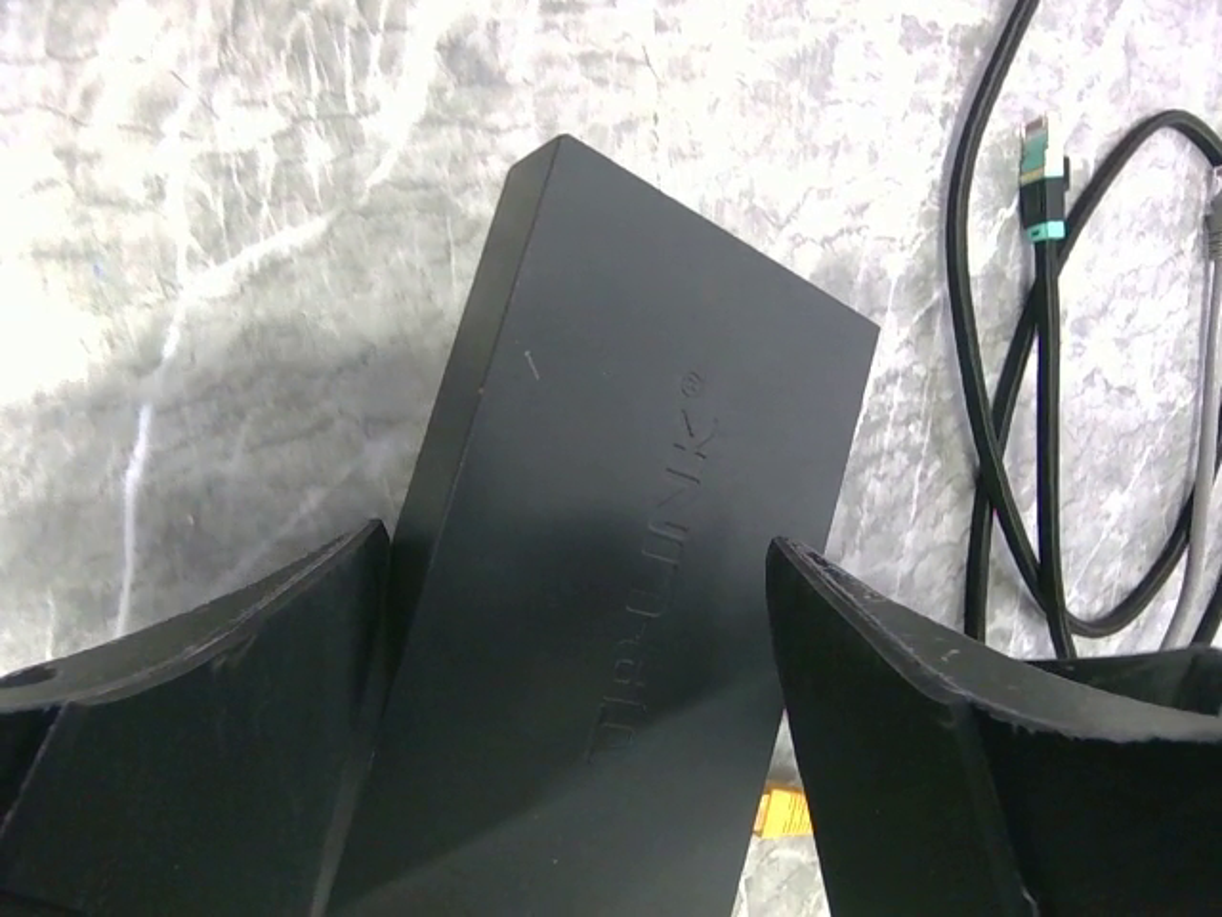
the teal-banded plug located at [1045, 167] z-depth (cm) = 25.6
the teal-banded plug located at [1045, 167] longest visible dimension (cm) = 4.3
